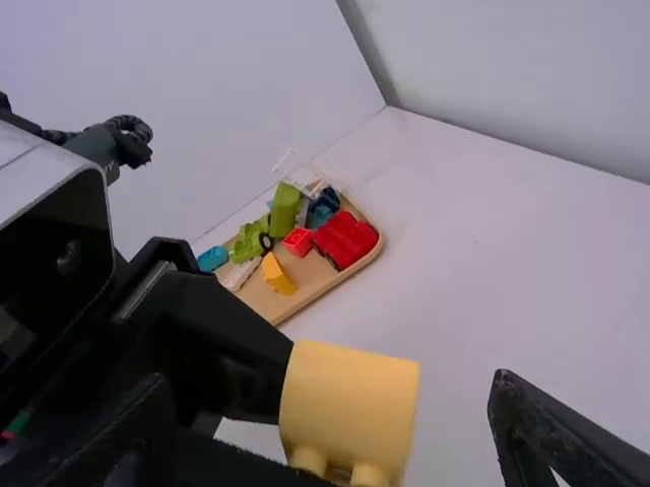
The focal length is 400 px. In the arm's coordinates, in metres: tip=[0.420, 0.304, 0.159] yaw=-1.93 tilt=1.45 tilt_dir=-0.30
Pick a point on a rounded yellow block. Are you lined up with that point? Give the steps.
Rounded yellow block: at (350, 401)
Where the gripper would land if it went straight down: (333, 398)
Error right in the image: about 0.004 m
Error up in the image: about -0.001 m
Image right, in the arm's axes = (cos(yaw), sin(yaw)) = (cos(-1.93), sin(-1.93)) = (-0.352, -0.936)
Image up, in the arm's axes = (-sin(yaw), cos(yaw)) = (0.936, -0.352)
Move = error right * image right + error up * image up = 0.004 * (-0.352, -0.936) + (-0.001) * (0.936, -0.352) = (-0.002, -0.003) m
Target = tip + move = (0.420, 0.304) + (-0.002, -0.003) = (0.418, 0.301) m
Distance to move = sqrt((-0.002)^2 + (-0.003)^2) = 0.004 m
Lined up (within 0.02 m)? 0.004 < 0.02, so yes
